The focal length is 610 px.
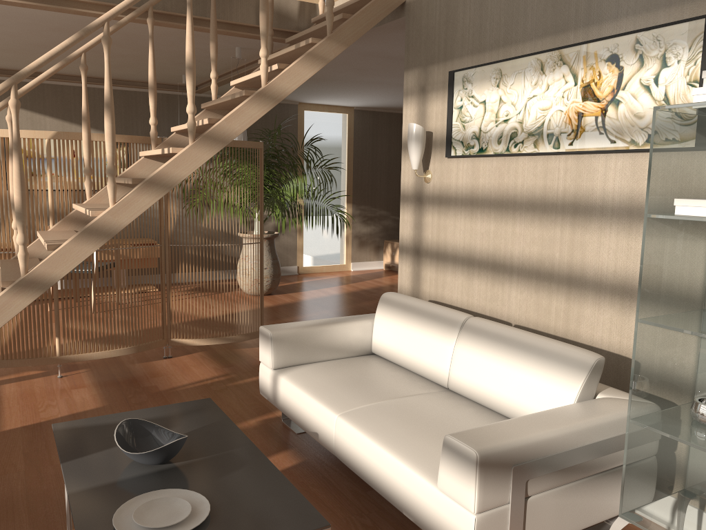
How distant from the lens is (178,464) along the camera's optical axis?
2295 millimetres

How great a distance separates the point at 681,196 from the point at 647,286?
305 mm

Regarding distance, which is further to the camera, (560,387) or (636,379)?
(560,387)

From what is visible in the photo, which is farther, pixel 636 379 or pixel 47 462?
pixel 47 462

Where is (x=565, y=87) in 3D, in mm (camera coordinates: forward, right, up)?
(2813, 978, 817)

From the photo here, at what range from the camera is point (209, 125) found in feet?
11.6

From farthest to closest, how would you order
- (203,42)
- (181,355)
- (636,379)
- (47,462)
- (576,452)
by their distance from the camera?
(203,42), (181,355), (47,462), (576,452), (636,379)

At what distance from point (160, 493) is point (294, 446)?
116cm

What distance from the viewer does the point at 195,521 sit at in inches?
75.2

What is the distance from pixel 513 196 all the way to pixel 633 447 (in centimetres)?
153

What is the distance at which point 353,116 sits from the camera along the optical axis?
29.2ft

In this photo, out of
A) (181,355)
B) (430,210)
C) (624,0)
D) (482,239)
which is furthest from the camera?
(181,355)

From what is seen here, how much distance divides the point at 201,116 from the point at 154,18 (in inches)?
28.8

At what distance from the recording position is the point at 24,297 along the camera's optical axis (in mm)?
3001

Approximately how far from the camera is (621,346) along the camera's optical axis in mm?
2647

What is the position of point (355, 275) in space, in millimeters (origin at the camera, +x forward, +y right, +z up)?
(8819, 35, -144)

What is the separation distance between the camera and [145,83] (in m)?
7.36

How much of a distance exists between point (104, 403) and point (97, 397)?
0.12 m

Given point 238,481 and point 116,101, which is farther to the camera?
point 116,101

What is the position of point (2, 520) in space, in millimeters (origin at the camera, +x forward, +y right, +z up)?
(2439, -1398, -1019)

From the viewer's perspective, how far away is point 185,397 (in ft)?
12.6

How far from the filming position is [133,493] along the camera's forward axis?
209cm

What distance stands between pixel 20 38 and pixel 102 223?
2.99 m
